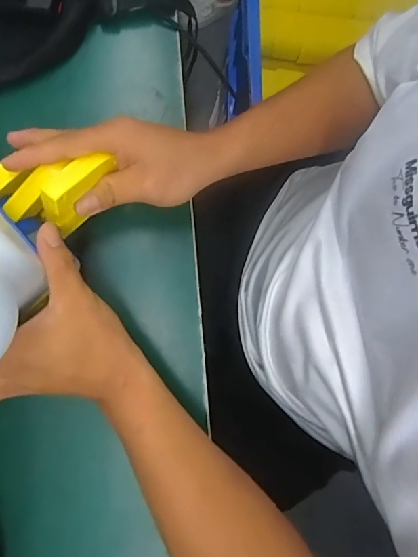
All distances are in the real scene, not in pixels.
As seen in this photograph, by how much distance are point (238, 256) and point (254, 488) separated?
0.258 meters

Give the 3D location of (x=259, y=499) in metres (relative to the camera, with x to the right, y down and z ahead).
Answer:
(0.035, 0.157, 0.357)

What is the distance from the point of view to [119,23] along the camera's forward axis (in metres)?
0.378

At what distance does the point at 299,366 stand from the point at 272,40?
55.6 cm

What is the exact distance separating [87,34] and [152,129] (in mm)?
187

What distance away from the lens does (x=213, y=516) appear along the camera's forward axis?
329mm

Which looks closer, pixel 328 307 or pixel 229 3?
pixel 328 307

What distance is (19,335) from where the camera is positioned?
28.2 centimetres

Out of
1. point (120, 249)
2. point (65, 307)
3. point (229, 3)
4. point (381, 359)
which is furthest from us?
point (229, 3)

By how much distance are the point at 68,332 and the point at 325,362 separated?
0.216 metres

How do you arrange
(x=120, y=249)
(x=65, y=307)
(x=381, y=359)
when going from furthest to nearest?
(x=120, y=249)
(x=381, y=359)
(x=65, y=307)

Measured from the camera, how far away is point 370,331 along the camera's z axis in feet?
1.101

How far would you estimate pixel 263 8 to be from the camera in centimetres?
62.7

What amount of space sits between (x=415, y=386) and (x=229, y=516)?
156 mm

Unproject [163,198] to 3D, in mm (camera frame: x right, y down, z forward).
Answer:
(-36, -63, 306)

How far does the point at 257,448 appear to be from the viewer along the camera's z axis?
528 millimetres

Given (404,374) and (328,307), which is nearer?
(404,374)

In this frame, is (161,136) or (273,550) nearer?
(161,136)

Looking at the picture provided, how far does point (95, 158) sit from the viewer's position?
289 millimetres

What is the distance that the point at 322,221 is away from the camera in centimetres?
36.9

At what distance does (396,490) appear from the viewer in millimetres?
311

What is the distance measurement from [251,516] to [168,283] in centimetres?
19.8

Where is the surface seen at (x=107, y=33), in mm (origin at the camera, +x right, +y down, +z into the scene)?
(-109, -261, 385)
